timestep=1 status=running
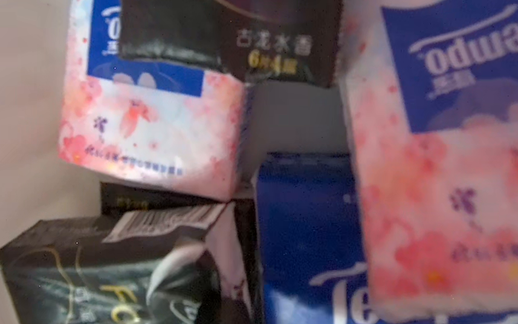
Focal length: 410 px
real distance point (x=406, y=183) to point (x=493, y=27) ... 0.033 metres.
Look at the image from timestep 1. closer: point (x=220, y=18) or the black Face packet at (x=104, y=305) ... Point (x=220, y=18).
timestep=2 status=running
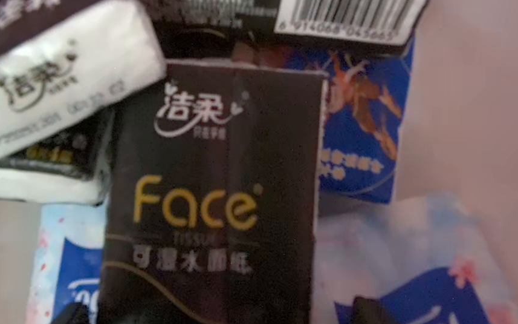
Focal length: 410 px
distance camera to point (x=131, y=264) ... 0.085 metres.
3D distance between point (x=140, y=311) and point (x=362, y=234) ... 0.057 metres.
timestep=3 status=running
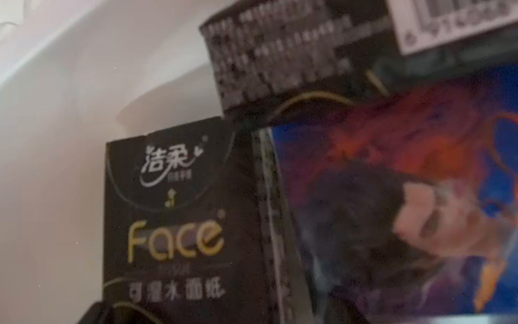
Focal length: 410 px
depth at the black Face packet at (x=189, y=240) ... 0.096 metres.
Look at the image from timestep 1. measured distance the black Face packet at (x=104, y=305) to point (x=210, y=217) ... 0.032 metres.
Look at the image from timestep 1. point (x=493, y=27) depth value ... 0.080 metres.
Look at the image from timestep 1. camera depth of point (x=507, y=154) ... 0.074 metres.
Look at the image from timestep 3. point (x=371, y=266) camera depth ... 0.095 metres.
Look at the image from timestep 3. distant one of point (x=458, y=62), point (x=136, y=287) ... Point (x=136, y=287).
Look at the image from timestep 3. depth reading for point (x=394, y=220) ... 0.091 metres.
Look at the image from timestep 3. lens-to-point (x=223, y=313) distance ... 0.094 metres.
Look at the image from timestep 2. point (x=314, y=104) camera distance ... 0.088 metres.
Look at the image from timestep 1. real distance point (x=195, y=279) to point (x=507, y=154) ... 0.063 metres.
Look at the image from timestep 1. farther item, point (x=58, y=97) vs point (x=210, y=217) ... Point (x=58, y=97).
